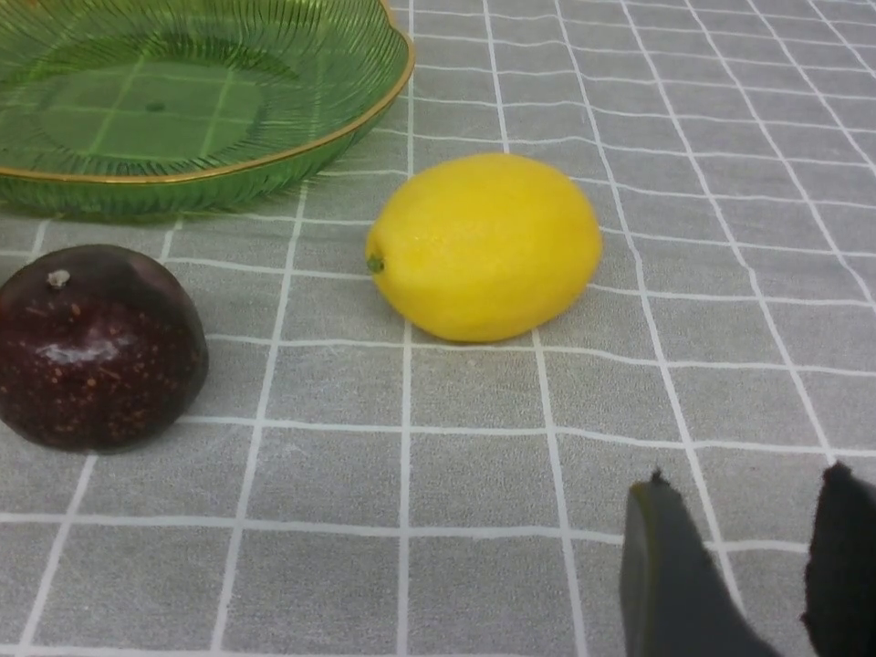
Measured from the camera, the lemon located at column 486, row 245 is 27.1 cm away.
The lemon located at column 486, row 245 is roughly 8.1 cm across.
